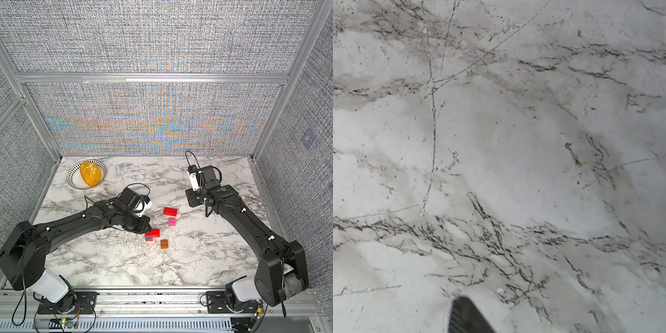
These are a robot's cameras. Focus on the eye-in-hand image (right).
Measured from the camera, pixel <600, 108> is 33 cm away.
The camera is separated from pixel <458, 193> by 28 cm.
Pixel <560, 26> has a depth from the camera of 33 cm.
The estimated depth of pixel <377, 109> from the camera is 26 cm.
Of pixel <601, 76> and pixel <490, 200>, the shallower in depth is pixel <490, 200>.
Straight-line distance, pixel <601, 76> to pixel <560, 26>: 5 cm.
